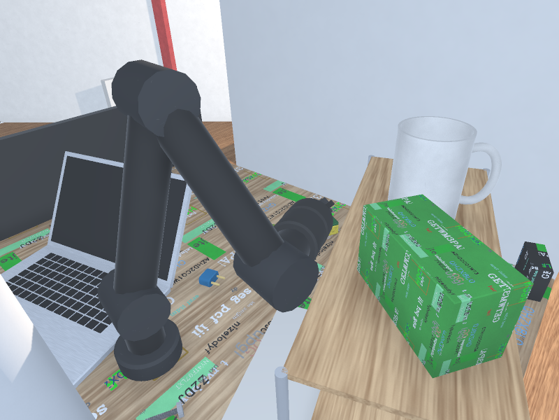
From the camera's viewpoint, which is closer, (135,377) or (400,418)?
(400,418)

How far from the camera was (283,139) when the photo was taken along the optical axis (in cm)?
118.9

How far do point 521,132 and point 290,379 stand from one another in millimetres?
726

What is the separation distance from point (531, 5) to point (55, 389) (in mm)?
859

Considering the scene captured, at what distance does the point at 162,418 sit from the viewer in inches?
19.13

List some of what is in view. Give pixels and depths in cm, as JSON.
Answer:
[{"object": "bolt", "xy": [170, 413], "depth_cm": 48.8}, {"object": "box", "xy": [535, 268], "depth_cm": 61.6}, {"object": "plug", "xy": [209, 278], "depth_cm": 69.2}]

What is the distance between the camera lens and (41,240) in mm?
846

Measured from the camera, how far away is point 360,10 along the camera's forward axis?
86.1cm

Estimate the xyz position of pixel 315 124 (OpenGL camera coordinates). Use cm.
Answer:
(10.3, 24.6, -108.2)

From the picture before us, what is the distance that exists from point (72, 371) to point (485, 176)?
2.195ft

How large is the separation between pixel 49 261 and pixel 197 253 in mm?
295

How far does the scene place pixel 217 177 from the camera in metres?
0.42

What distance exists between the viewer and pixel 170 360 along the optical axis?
546 mm

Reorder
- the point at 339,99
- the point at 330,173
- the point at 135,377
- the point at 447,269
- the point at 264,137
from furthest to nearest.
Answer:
1. the point at 264,137
2. the point at 330,173
3. the point at 339,99
4. the point at 135,377
5. the point at 447,269

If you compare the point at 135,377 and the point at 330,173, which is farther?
the point at 330,173

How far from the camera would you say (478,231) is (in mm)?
442

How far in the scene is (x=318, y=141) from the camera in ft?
3.61

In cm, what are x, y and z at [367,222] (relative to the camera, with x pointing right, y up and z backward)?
(8.1, -1.1, -34.7)
